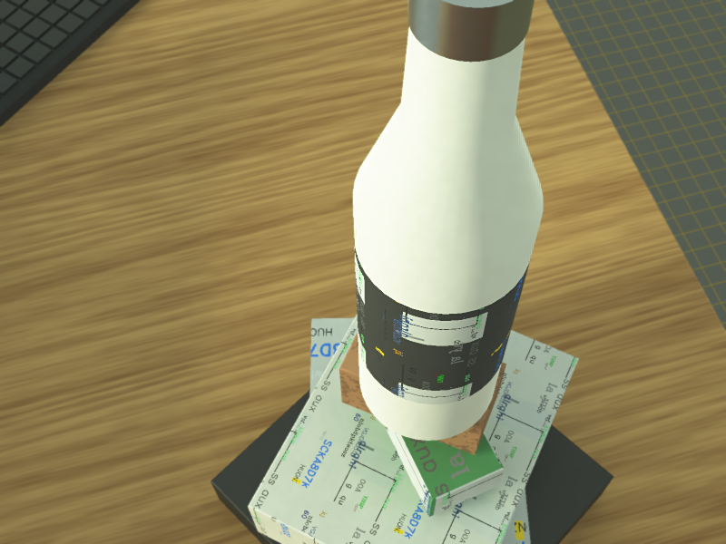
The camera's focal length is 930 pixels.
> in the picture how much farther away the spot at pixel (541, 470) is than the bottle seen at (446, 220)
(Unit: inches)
approx. 10.7 inches
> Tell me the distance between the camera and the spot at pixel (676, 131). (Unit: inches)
approx. 59.4 inches
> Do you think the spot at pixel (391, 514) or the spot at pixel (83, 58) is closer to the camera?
the spot at pixel (391, 514)
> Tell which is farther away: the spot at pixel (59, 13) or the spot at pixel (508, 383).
the spot at pixel (59, 13)
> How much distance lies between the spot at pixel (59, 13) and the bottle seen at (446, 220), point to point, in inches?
approx. 23.4 inches
